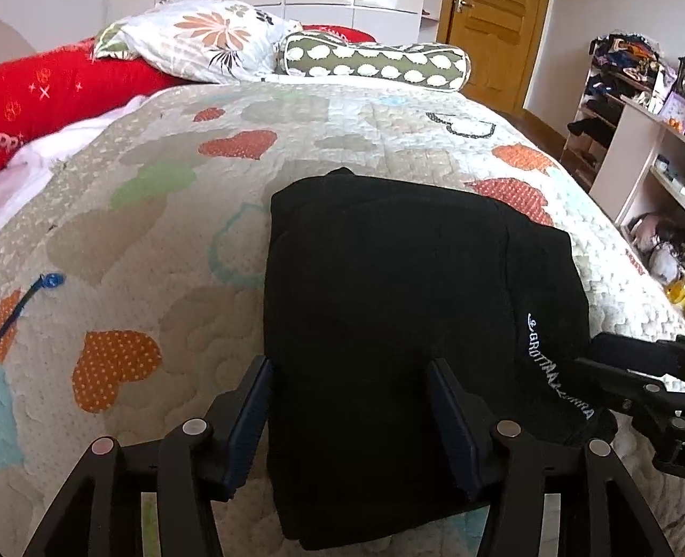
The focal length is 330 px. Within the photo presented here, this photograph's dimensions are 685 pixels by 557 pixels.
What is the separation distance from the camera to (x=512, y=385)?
119 millimetres

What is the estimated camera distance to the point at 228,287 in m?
0.190

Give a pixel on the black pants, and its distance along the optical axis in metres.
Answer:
(396,322), 0.128 metres

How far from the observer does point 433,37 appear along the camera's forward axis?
6.905 ft

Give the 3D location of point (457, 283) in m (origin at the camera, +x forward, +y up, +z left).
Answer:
(0.141, -0.002, -0.051)

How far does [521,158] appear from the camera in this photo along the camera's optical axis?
0.349m

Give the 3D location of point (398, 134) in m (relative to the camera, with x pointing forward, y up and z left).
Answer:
(0.385, 0.182, -0.069)

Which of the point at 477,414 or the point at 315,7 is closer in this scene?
the point at 477,414

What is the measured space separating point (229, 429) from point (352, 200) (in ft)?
0.451

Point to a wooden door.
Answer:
[498, 7]

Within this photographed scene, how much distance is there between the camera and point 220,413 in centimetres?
8.3

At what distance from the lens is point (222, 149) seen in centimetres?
33.1

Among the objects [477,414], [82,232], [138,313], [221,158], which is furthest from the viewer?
[221,158]

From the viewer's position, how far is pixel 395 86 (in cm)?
58.0

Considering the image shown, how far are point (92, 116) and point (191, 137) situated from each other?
391 mm

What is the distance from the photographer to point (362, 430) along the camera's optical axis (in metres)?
0.105

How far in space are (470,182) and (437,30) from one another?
2.716 meters

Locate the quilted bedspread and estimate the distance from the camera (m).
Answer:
(140, 237), 0.220 m

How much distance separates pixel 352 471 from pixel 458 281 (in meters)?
0.092

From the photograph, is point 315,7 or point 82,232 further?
point 315,7
